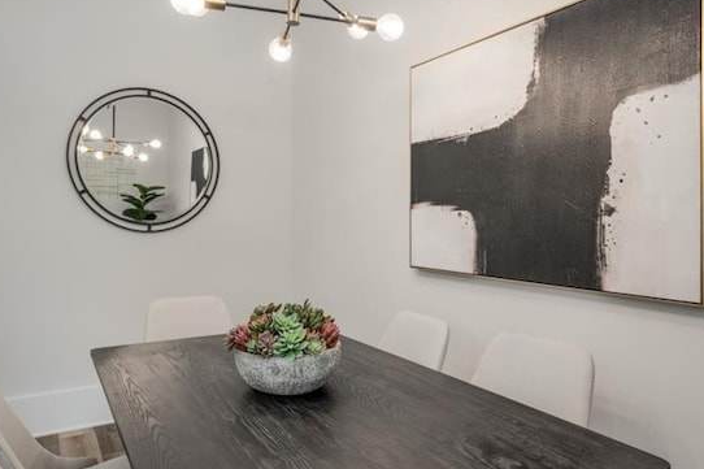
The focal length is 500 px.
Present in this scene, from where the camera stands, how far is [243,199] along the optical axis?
3.47 m

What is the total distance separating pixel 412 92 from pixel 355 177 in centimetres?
68

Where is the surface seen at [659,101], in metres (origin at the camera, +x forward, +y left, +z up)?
(1.53, -0.93, 0.40)

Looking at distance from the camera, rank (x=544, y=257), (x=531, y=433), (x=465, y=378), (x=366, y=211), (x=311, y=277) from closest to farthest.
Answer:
(x=531, y=433) → (x=544, y=257) → (x=465, y=378) → (x=366, y=211) → (x=311, y=277)

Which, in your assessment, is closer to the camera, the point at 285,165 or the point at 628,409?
the point at 628,409

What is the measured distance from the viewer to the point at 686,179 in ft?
4.83

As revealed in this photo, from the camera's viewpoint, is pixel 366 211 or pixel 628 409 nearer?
pixel 628 409

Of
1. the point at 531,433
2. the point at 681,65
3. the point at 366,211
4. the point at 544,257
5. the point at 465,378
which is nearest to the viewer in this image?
the point at 531,433

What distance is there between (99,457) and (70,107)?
1986mm

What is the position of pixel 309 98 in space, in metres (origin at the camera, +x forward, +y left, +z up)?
(3.43, 0.29, 0.94)

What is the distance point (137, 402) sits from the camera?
4.37 ft

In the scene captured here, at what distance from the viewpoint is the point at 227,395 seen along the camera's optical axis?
140cm

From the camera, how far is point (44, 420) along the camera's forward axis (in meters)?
2.83

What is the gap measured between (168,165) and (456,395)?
8.34 ft

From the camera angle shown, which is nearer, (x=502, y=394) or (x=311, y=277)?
(x=502, y=394)

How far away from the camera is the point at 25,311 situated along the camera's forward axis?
281 cm

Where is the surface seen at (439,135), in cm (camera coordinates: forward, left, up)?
(234, -41, 46)

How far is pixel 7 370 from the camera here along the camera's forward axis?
9.08ft

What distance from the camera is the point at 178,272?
3241mm

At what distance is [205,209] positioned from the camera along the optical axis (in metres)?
3.34

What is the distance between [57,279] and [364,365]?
2141 mm

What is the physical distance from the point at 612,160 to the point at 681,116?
228mm

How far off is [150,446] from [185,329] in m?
1.35
